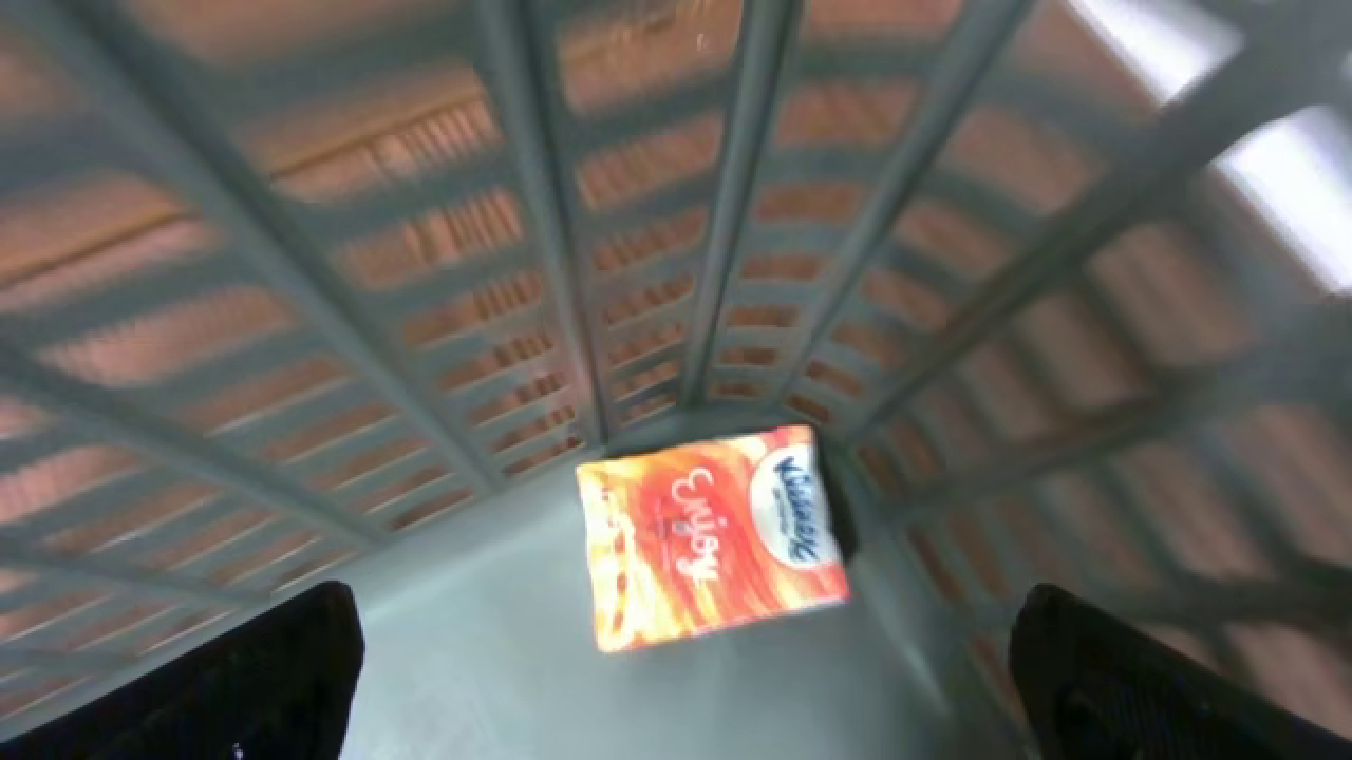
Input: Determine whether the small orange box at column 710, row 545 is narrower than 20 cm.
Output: yes
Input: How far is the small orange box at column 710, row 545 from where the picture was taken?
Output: 20.2 cm from the camera.
